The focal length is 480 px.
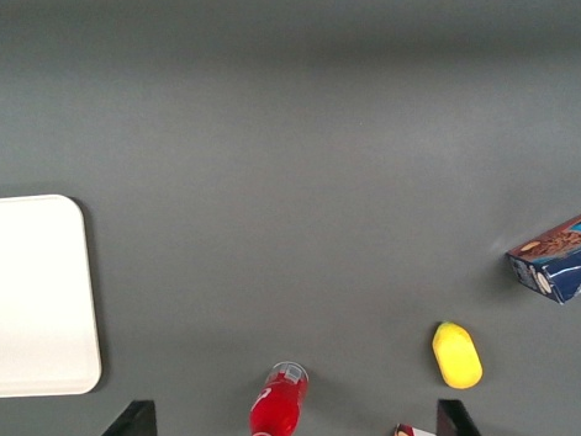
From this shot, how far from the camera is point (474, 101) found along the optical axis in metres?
0.569

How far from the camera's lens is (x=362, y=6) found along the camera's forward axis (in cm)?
58.0

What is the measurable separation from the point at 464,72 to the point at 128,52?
1.358 ft

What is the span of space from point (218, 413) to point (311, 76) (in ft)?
1.481

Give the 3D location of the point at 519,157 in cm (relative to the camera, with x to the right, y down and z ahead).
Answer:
(27.9, -7.5, 56.5)

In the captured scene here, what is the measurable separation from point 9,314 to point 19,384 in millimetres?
98

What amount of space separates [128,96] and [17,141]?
0.159 metres

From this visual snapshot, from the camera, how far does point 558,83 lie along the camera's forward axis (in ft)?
1.824

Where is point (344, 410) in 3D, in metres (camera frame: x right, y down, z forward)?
(0.071, 0.253, 0.605)

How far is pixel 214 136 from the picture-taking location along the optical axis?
0.609m

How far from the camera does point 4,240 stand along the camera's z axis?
0.647 meters

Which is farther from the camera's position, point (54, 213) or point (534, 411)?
point (54, 213)

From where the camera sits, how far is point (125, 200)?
24.67 inches

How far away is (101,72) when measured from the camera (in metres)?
0.622

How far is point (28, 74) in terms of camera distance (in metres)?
0.634

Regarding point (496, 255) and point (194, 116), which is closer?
point (496, 255)

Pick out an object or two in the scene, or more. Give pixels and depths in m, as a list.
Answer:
- tray (1, 294): 0.651 m
- bottle (274, 415): 0.484 m
